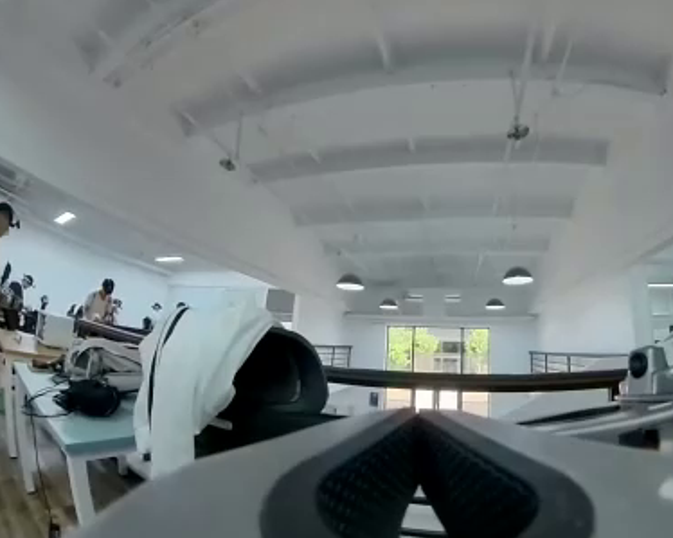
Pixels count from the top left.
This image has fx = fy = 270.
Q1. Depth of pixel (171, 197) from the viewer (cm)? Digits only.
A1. 354.7

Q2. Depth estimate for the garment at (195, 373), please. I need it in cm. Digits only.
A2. 35.4

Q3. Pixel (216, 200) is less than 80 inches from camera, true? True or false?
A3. false

